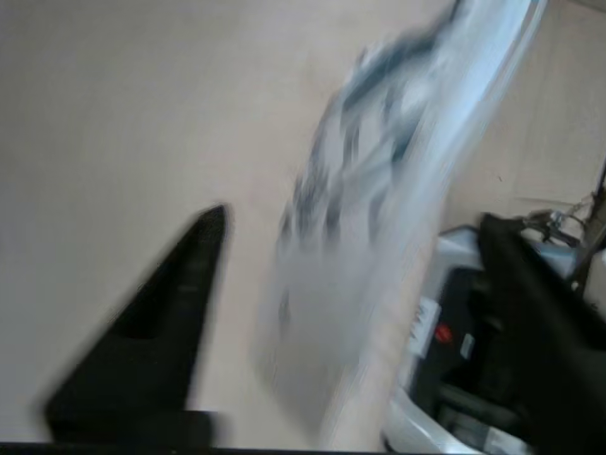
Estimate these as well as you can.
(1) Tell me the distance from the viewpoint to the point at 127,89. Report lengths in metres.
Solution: About 0.306m from the camera.
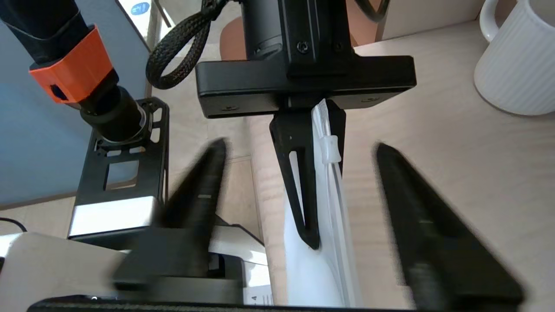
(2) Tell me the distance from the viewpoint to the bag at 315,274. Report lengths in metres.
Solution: About 0.163m from the camera.
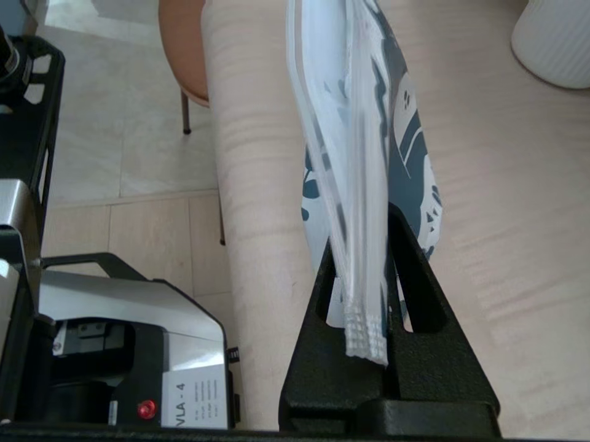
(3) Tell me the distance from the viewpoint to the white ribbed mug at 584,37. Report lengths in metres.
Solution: About 0.281m from the camera.
